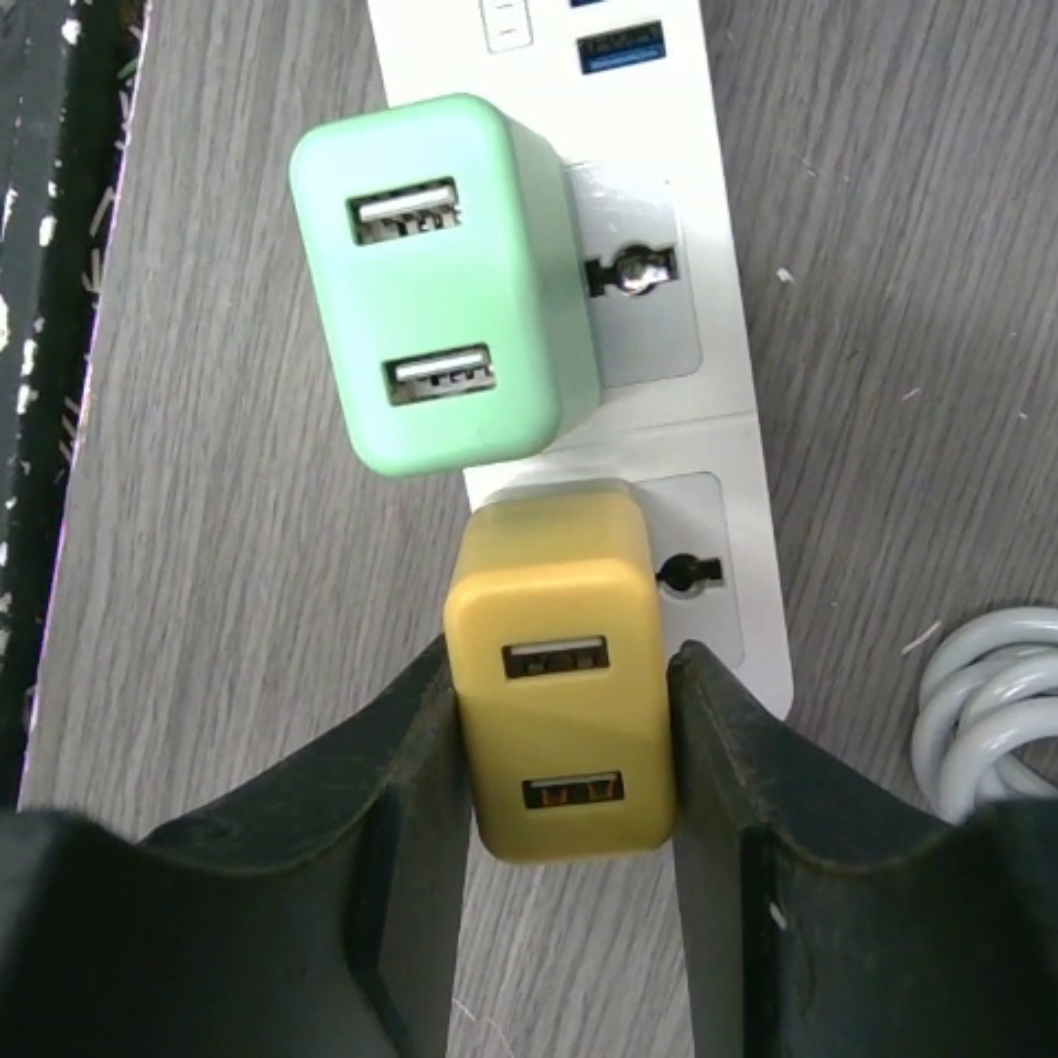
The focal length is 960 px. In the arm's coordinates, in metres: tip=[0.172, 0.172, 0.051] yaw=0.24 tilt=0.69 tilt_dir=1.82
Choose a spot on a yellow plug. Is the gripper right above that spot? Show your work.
Yellow plug: at (549, 607)
Going straight down, the gripper lands at: (568, 656)
Gap right in the image: about -0.001 m
Gap up in the image: about 0.018 m
Image right, in the arm's axes = (cos(yaw), sin(yaw)) = (cos(0.24), sin(0.24)) = (0.971, 0.238)
Image up, in the arm's axes = (-sin(yaw), cos(yaw)) = (-0.238, 0.971)
Move = gap right * image right + gap up * image up = -0.001 * (0.971, 0.238) + 0.018 * (-0.238, 0.971) = (-0.005, 0.017) m
New position = tip + move = (0.172, 0.172) + (-0.005, 0.017) = (0.167, 0.189) m
Distance to move = sqrt((-0.005)^2 + 0.017^2) = 0.018 m
Lined up (within 0.02 m)? 0.018 < 0.02, so yes
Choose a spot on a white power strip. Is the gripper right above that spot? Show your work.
White power strip: at (622, 115)
Going straight down, the gripper lands at: (568, 656)
Gap right in the image: about 0.009 m
Gap up in the image: about 0.081 m
Image right, in the arm's axes = (cos(yaw), sin(yaw)) = (cos(0.24), sin(0.24)) = (0.971, 0.238)
Image up, in the arm's axes = (-sin(yaw), cos(yaw)) = (-0.238, 0.971)
Move = gap right * image right + gap up * image up = 0.009 * (0.971, 0.238) + 0.081 * (-0.238, 0.971) = (-0.011, 0.081) m
New position = tip + move = (0.172, 0.172) + (-0.011, 0.081) = (0.161, 0.253) m
Distance to move = sqrt((-0.011)^2 + 0.081^2) = 0.082 m
Lined up (within 0.02 m)? 0.082 >= 0.02, so no
